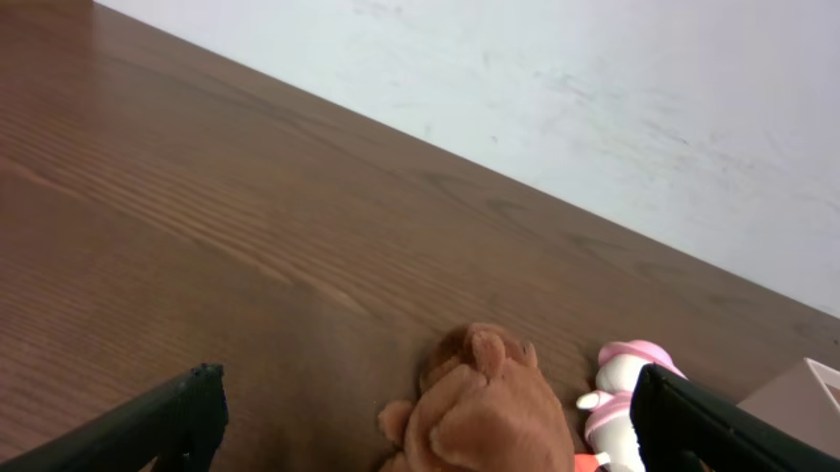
In the tool frame, the up-or-down offset from the tool line to the duck located at (617, 393) is six inches down.
The duck located at (617, 393) lies ahead of the gripper tips, along the gripper axis, by six inches.
The separation between the fingertips and the plush located at (488, 411) measures four inches.
The lateral move that lines the hand up with the duck located at (617, 393) is five inches to the right.
